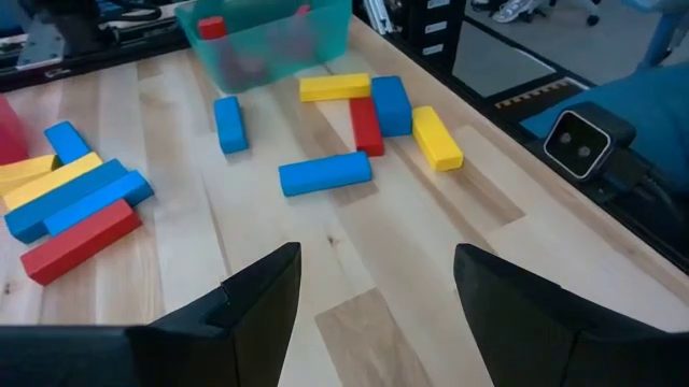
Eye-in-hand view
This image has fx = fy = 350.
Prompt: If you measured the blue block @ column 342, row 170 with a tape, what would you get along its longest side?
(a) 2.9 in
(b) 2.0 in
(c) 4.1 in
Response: (a)

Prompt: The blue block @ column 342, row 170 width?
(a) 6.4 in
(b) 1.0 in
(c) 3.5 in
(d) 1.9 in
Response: (b)

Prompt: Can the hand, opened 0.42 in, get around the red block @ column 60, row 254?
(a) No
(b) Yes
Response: (a)

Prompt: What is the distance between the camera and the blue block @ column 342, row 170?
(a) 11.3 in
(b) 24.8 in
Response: (a)

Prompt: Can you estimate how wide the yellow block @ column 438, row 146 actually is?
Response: 1.2 in

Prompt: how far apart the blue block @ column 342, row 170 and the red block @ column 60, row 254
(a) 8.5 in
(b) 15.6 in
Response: (a)

